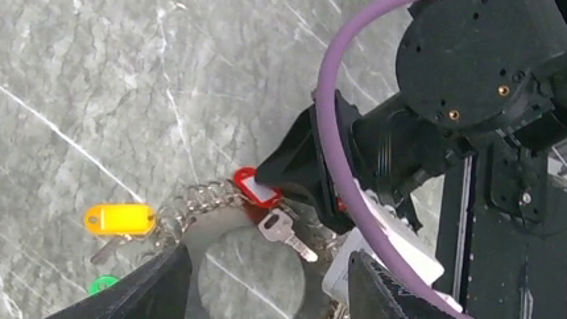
how far do I still have to push forward to be even with the silver metal key at (276, 227)
1. 97 millimetres 2. 261 millimetres 3. 159 millimetres
=> 3
Say how far the tool tip is from the yellow key at (106, 218).
1. 944 millimetres 2. 246 millimetres 3. 482 millimetres 4. 1851 millimetres
=> 2
